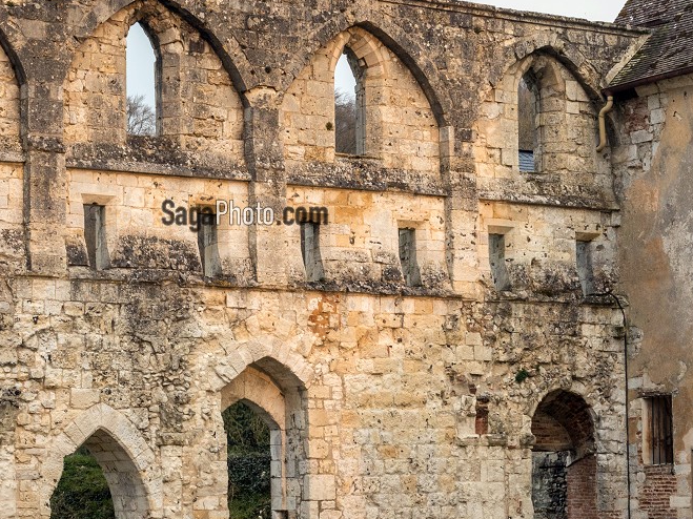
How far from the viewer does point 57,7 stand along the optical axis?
21.4m

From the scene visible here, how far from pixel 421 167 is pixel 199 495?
5198 millimetres

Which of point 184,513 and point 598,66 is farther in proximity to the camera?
point 598,66

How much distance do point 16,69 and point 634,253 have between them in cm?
892

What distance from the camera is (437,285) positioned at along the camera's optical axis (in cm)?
2401

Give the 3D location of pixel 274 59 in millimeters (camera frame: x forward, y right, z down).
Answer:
(23049, -852, -2389)

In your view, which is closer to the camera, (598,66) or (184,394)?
(184,394)

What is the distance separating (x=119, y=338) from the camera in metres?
21.4

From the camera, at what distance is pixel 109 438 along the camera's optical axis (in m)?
21.4

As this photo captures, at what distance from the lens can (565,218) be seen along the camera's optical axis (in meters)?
25.5

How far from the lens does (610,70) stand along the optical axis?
85.0 feet

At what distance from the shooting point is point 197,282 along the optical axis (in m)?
22.0

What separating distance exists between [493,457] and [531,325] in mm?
1814

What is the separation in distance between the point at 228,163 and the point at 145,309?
2173 mm

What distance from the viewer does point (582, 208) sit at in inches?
1010

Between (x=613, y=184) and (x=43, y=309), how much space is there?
8.71 m

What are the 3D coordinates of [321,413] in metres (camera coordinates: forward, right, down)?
(22.84, -0.30, 1.81)

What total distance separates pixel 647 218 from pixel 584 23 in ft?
8.84

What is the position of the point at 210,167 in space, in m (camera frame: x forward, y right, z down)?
(22.45, -1.57, -1.07)

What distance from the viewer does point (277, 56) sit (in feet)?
75.7
